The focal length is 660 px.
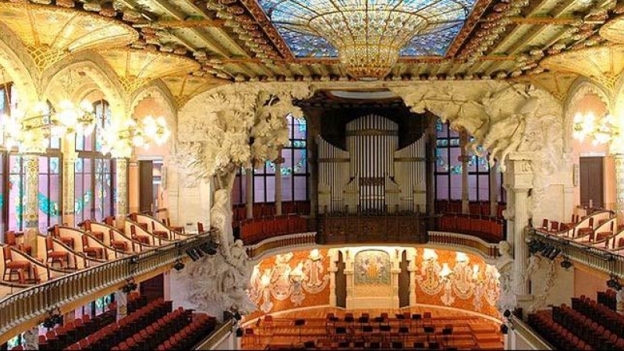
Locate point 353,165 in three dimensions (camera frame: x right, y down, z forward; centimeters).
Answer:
(170, -40, 2697)

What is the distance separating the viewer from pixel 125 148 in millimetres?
18703

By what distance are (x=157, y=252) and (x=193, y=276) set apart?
4.66 m

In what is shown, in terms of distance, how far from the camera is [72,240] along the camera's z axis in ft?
52.2

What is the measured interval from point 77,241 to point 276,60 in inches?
283

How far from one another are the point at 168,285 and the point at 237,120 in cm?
602

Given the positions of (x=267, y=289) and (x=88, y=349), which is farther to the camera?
(x=267, y=289)

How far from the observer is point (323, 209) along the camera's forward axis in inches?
1053

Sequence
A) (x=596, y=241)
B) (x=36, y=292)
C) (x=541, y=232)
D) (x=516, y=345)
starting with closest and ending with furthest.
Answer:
(x=516, y=345) < (x=36, y=292) < (x=596, y=241) < (x=541, y=232)

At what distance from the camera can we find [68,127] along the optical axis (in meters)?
12.9

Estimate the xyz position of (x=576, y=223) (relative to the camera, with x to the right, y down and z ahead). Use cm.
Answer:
(774, 140, 1936)

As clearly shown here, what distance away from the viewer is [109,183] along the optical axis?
904 inches

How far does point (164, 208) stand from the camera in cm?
2266

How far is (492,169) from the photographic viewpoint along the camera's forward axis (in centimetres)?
2594

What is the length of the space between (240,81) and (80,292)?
1050 centimetres

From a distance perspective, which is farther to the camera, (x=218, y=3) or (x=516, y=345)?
(x=218, y=3)

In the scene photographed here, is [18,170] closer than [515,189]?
Yes

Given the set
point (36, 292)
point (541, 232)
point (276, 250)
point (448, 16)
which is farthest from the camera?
point (276, 250)

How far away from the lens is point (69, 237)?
1596 cm

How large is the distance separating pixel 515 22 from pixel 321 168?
45.7 ft

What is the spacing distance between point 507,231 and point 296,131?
974 centimetres

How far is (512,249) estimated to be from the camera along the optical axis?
71.9 feet

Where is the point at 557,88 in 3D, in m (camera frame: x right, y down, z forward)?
(7.96, -2.82, 21.47)
